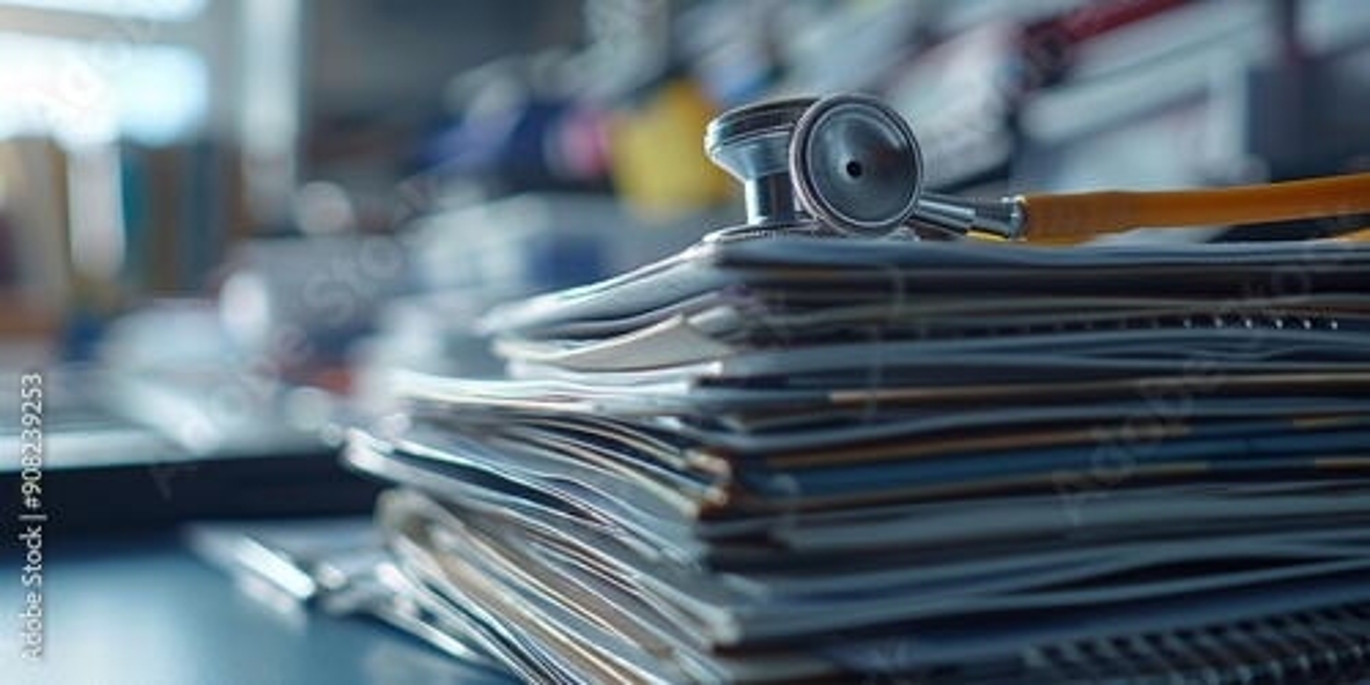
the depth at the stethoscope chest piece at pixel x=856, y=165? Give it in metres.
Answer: approximately 0.601 m
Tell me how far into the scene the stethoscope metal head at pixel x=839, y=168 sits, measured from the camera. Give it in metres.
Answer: approximately 0.598 m
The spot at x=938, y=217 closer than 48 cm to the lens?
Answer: no
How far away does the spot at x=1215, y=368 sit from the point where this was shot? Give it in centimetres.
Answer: approximately 58.8 cm
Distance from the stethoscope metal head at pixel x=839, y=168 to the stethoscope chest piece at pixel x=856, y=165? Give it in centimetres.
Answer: approximately 0.5 cm
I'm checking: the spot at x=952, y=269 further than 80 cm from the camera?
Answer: no
